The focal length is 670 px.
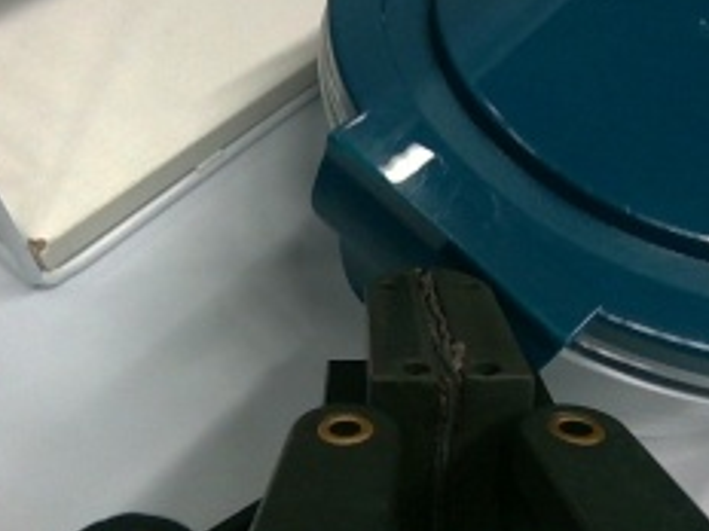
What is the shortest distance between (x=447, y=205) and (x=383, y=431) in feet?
0.115

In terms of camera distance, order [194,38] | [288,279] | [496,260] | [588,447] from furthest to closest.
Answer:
1. [194,38]
2. [288,279]
3. [496,260]
4. [588,447]

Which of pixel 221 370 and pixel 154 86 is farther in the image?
pixel 154 86

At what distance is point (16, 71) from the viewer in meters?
0.185

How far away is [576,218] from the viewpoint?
3.66 inches

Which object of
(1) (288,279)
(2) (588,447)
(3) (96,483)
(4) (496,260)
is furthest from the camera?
(1) (288,279)

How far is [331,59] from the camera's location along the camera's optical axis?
0.103 m

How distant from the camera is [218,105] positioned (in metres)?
0.187

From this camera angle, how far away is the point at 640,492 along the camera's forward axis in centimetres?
6.0

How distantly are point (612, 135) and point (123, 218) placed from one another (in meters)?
0.123

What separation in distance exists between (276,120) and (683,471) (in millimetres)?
144

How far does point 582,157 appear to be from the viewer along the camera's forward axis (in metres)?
0.096

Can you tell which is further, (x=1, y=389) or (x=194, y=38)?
(x=194, y=38)

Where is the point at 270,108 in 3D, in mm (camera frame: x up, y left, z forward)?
(46, 25, 197)

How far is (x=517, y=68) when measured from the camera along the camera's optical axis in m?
0.104

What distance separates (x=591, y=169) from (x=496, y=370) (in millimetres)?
37

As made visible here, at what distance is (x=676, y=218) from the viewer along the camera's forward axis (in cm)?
9.2

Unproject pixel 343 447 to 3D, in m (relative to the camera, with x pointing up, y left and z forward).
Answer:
(-0.019, 0.001, 0.067)

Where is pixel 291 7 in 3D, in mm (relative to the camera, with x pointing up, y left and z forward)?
(81, 20, 213)

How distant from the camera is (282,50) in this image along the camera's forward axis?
0.201 metres

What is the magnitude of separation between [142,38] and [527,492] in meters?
0.177

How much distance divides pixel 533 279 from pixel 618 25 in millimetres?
56

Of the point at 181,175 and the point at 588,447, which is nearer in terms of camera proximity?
the point at 588,447
